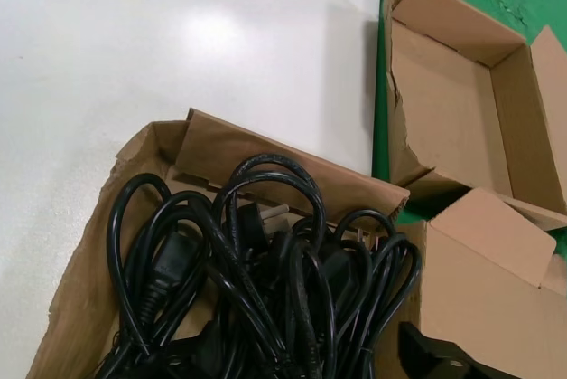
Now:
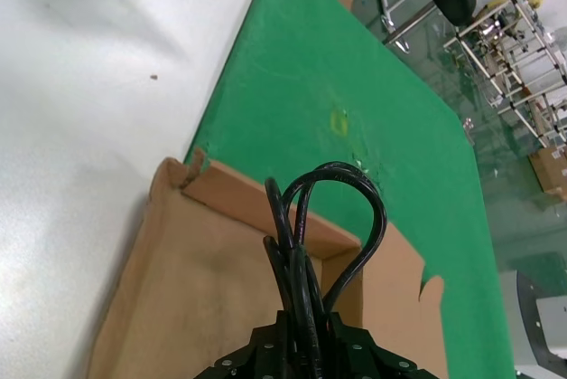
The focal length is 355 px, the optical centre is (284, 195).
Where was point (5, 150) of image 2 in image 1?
out of view
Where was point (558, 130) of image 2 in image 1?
out of view
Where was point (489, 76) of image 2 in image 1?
out of view
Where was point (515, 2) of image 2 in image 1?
out of view
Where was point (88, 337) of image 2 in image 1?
[365, 95]
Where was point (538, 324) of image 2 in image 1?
out of view
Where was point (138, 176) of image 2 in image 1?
[358, 11]
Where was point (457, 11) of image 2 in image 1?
out of view
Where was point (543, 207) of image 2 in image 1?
out of view
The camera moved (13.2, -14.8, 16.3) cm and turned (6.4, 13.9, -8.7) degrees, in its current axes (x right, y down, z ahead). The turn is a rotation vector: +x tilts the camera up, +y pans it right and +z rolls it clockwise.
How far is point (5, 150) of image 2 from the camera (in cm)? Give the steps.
In image 1: out of view, so can't triangulate
Estimated depth ≈ 24.1 cm
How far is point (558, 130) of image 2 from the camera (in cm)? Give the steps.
In image 1: out of view, so can't triangulate
Estimated depth ≈ 461.8 cm
